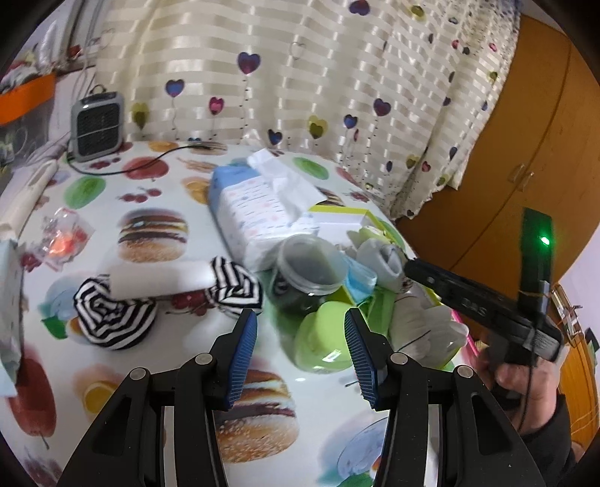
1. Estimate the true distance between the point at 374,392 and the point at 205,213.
around 29.8 cm
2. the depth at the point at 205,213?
around 29.9 cm
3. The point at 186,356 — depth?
around 16.9 cm
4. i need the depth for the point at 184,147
around 41.9 cm
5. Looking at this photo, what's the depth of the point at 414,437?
around 4.0 cm
